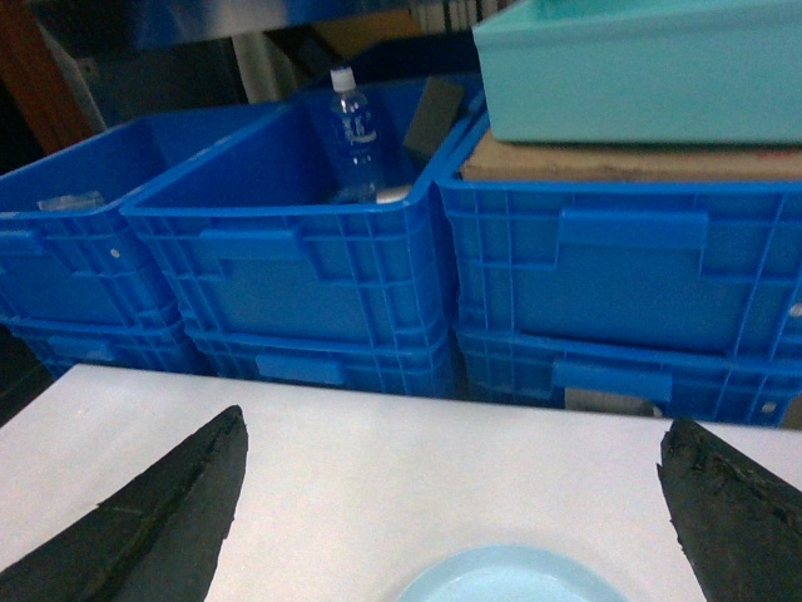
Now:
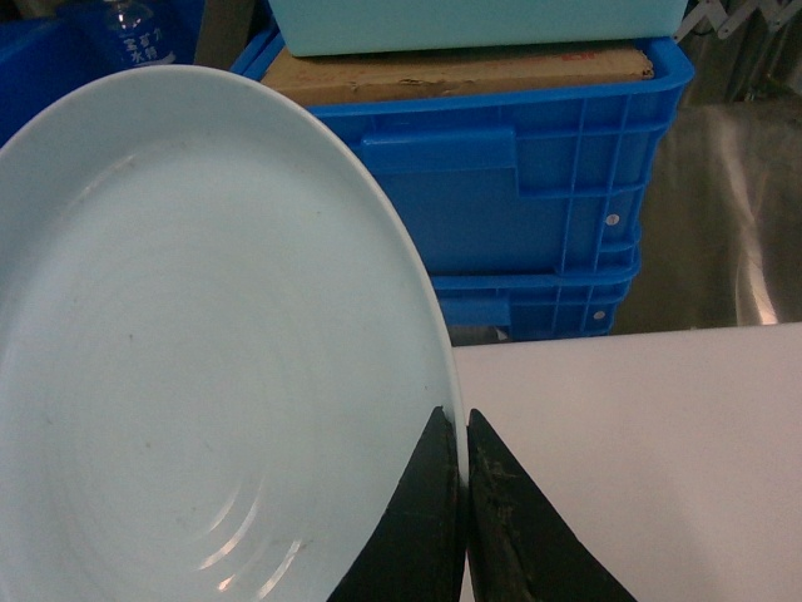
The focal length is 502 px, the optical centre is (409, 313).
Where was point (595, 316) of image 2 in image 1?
[764, 408]
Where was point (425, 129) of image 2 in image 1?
[620, 208]
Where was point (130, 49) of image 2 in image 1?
[346, 128]
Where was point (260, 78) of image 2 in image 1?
[469, 155]
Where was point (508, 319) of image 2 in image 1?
[668, 395]
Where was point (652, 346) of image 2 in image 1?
out of view
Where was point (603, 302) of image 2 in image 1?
[775, 394]
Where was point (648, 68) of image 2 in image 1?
out of view
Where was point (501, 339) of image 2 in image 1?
[657, 415]
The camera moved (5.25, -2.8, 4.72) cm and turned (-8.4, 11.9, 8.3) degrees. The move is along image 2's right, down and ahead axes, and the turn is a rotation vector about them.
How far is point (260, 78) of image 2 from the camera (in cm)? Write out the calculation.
In image 1: (469, 155)
Lens distortion: small
Without the rotation = (469, 155) rotated by (8.4, -11.9, -8.3) degrees = (334, 69)
Parallax in x = 334 − 260 = 74 px
Pixels from centre = 334 − 409 = -75 px
Depth = (focal length × move right − pixels from centre × move ahead) ÷ parallax = (502 × 5.25 − (-75) × 4.72) ÷ 74 = (2635.5 − (-354)) ÷ 74 = 2989.5 ÷ 74 = 40.4 cm
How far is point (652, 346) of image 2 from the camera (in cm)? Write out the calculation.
In image 1: out of view, so can't triangulate
Estimated depth ≈ 42.2 cm
